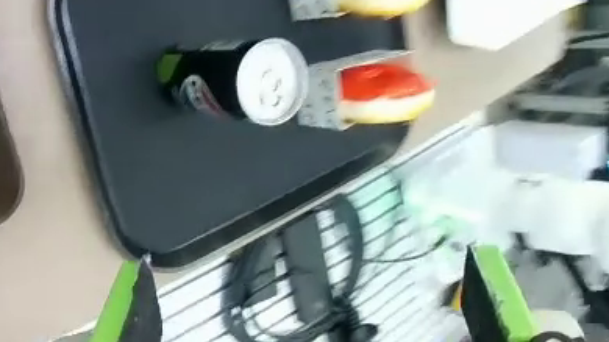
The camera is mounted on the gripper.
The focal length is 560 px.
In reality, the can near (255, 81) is 45 mm wide.
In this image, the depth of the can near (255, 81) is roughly 333 mm.
